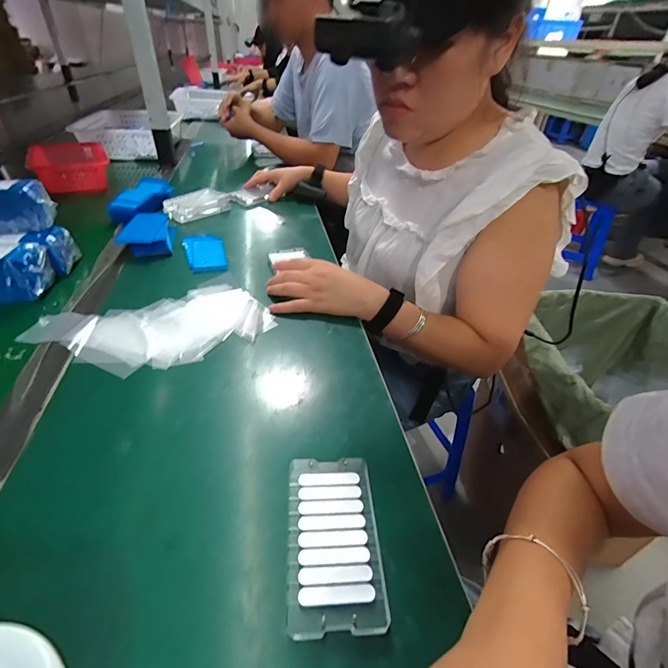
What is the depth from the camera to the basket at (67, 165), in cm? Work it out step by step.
Edge pixels: (25, 162), (109, 162)
Physical size across the line of sight ≈ 20.3 cm
Size in the image = 109 - 25 = 84 px
Focal length ≈ 370 px
Depth = focal length * physical size / size in the image = 370 * 20.3 / 84 = 89.4 cm
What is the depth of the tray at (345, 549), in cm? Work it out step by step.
Edge pixels: (349, 457), (353, 636)
Physical size across the line of sight ≈ 13.8 cm
Size in the image = sqrt((353 - 349)^2 + (636 - 457)^2) = 179 px
Depth = focal length * physical size / size in the image = 370 * 13.8 / 179 = 28.5 cm
